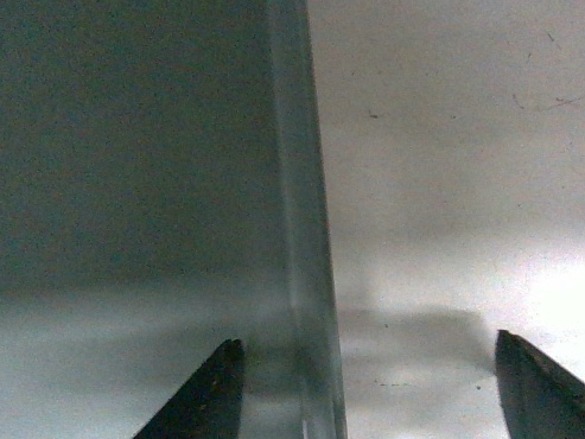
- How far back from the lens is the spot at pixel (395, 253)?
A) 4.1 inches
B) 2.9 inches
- A) 4.1 inches
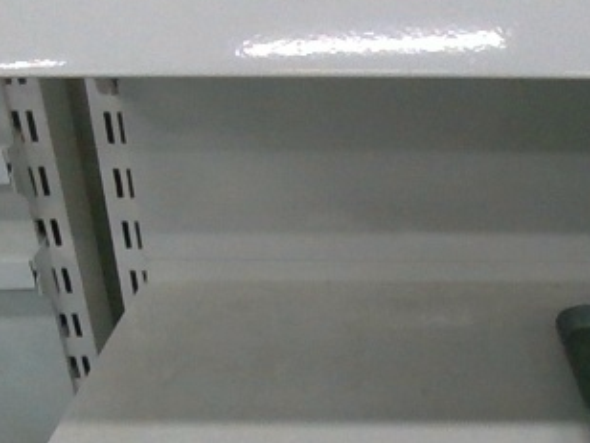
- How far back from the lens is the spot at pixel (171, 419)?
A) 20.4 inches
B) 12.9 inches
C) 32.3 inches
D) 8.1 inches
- A) 20.4 inches
